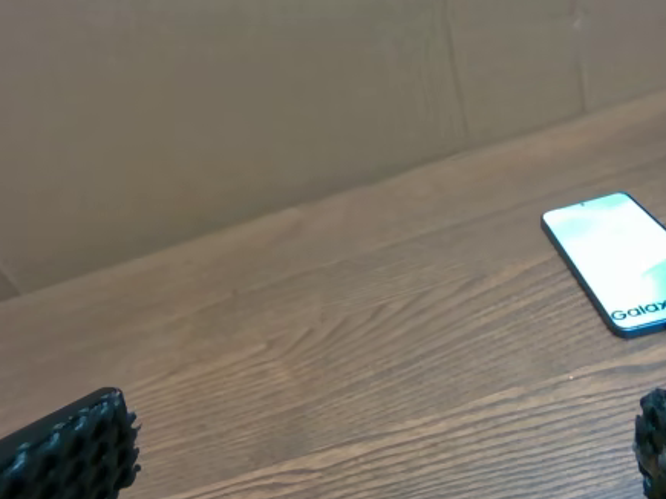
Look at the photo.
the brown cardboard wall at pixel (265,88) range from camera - 57.8cm
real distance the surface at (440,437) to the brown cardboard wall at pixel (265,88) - 43.8cm
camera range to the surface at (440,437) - 28.5cm
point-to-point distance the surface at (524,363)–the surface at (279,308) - 22.3cm
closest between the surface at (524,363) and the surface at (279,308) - The surface at (524,363)
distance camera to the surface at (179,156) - 61.9cm
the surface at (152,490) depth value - 32.6cm
